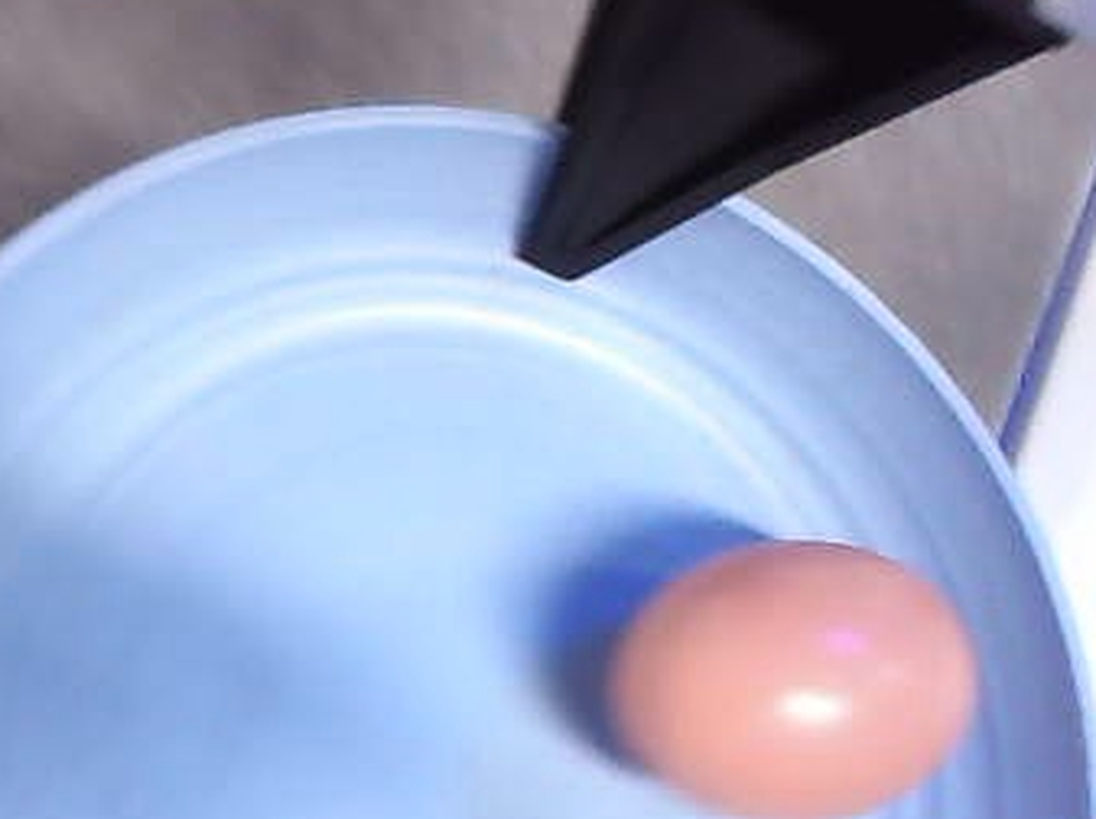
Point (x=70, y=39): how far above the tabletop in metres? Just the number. 0.000
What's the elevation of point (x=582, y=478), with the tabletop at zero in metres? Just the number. 0.101
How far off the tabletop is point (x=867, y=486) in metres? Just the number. 0.115
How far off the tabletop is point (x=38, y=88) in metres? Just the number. 0.000
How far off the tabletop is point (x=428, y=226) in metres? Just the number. 0.119
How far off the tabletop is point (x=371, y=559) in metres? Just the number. 0.100
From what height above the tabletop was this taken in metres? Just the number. 0.332
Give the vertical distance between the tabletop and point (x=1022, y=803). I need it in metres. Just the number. 0.121
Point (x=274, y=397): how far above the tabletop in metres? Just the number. 0.105
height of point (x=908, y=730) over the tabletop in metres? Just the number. 0.141
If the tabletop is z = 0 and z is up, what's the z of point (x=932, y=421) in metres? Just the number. 0.127
